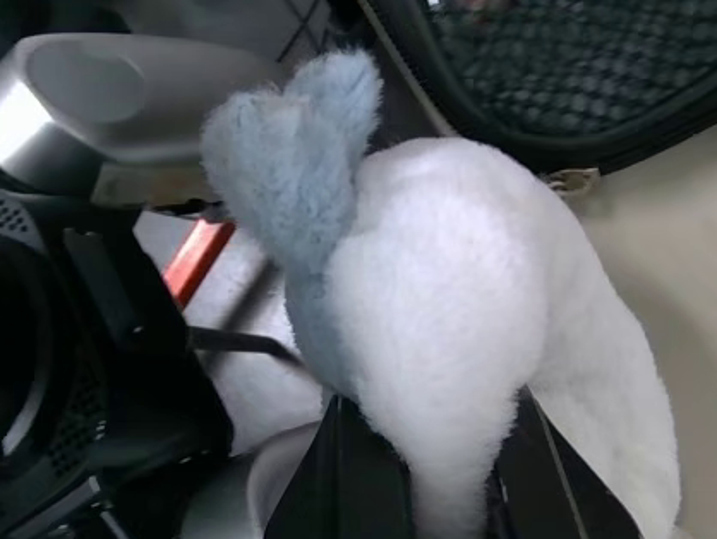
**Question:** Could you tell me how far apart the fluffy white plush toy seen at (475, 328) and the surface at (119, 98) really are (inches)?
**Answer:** 10.1

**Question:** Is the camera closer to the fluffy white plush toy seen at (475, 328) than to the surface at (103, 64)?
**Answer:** Yes

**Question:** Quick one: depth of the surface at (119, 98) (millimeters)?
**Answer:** 285

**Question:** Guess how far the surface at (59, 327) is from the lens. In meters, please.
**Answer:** 0.203

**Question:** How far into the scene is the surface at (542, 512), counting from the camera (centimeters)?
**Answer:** 6.1

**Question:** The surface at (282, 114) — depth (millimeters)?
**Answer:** 73

